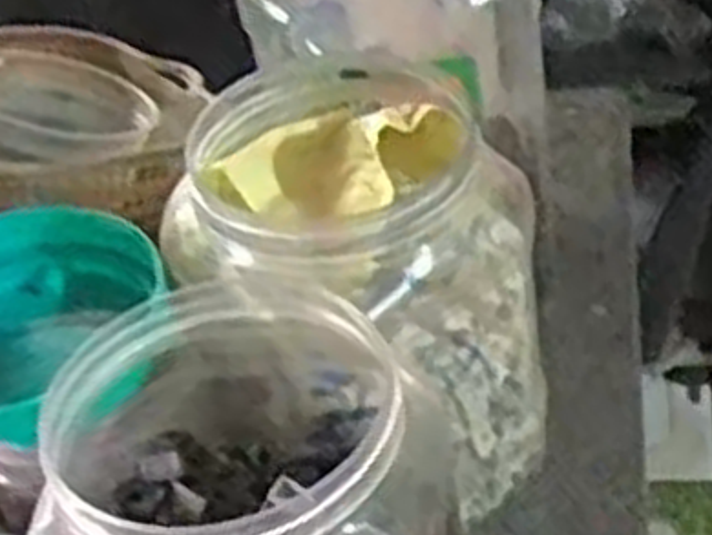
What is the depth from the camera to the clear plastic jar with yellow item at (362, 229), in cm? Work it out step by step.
Edges: (186, 142), (546, 442)
Actual size across the view: about 24.0 cm
Size in the image = sqrt((546 - 186)^2 + (442 - 142)^2) = 469 px
Focal length: about 1410 px
Depth = focal length * actual size / size in the image = 1410 * 24.0 / 469 = 72.2 cm
